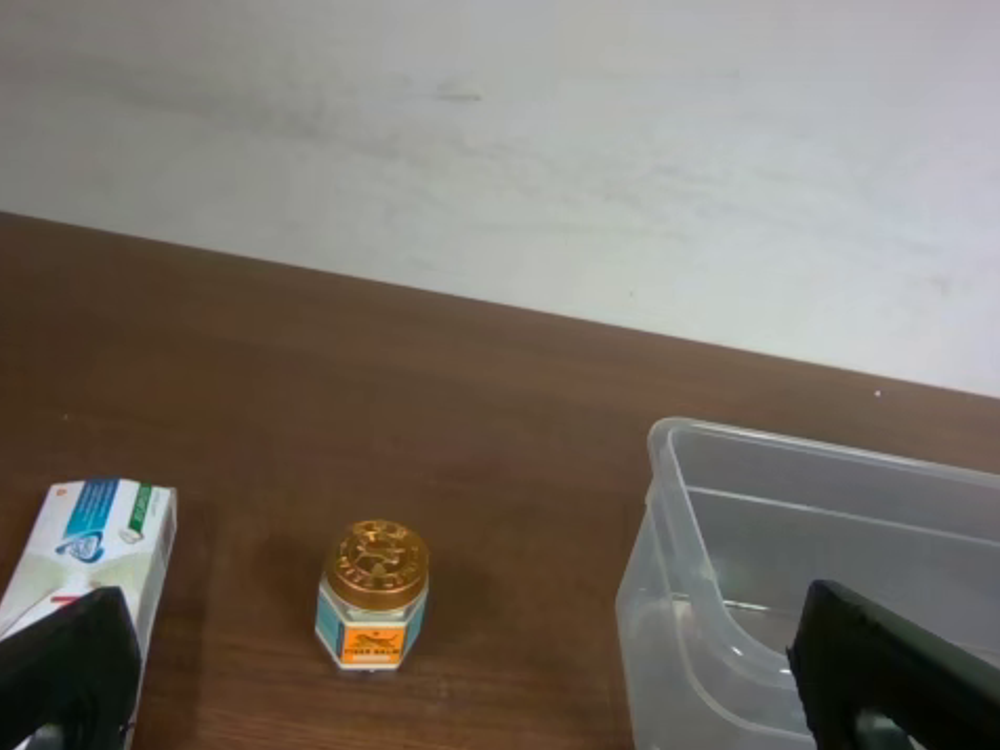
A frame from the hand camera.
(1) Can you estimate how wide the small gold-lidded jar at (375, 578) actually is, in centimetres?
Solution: The small gold-lidded jar at (375, 578): about 4.1 centimetres.
